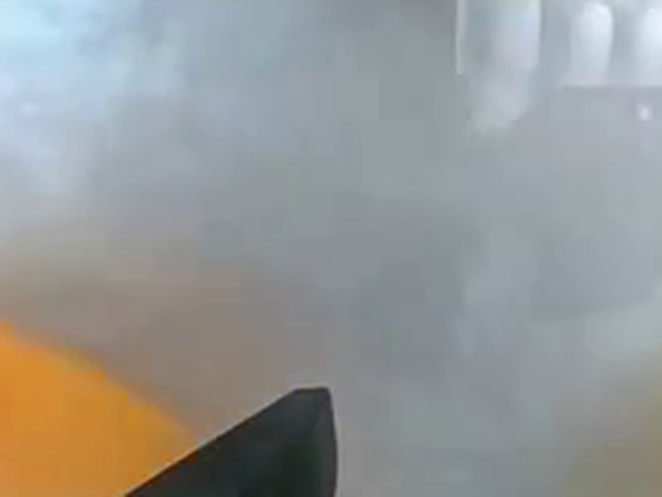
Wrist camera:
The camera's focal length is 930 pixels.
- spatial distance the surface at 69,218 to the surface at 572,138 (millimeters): 66
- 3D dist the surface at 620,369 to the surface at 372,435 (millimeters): 37
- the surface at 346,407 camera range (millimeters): 131
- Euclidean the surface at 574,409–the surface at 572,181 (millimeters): 34
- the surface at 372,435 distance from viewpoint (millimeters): 132
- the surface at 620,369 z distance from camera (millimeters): 128
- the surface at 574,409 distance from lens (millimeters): 130
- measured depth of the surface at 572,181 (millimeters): 121
